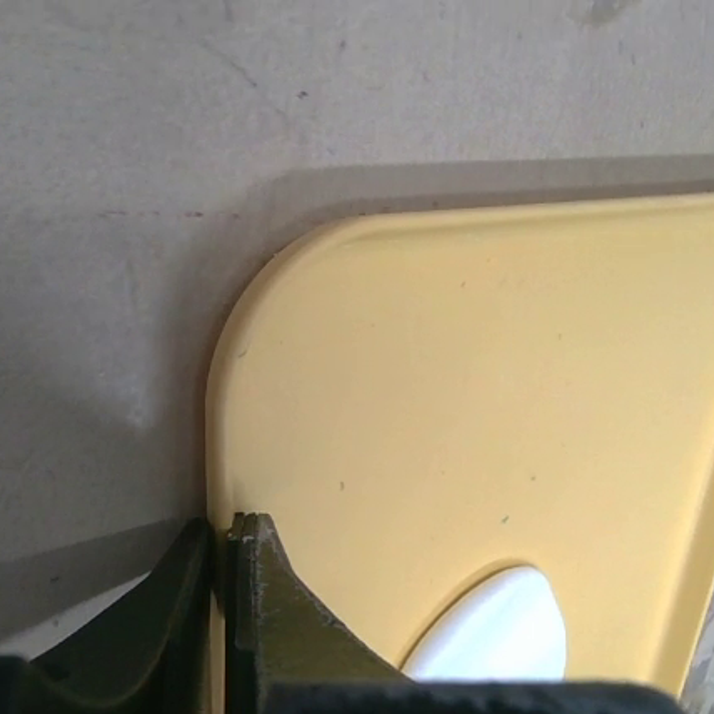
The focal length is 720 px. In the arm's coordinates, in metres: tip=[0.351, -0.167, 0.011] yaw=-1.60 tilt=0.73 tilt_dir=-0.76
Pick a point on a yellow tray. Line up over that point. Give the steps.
Yellow tray: at (496, 367)
Where the gripper would land: (219, 514)
Gap right in the image ≈ 0.078 m
Gap up in the image ≈ 0.022 m
Image right, in the arm's axes = (cos(yaw), sin(yaw)) = (cos(-1.60), sin(-1.60)) = (-0.029, -1.000)
Image up, in the arm's axes = (-sin(yaw), cos(yaw)) = (1.000, -0.029)
Move = gap right × image right + gap up × image up = 0.078 × (-0.029, -1.000) + 0.022 × (1.000, -0.029) = (0.020, -0.079) m
Target = tip + move = (0.351, -0.167) + (0.020, -0.079) = (0.371, -0.246) m
Length of the move = √(0.020² + (-0.079)²) = 0.081 m
Lined up before moving (within 0.02 m)? 0.081 ≥ 0.02, so no
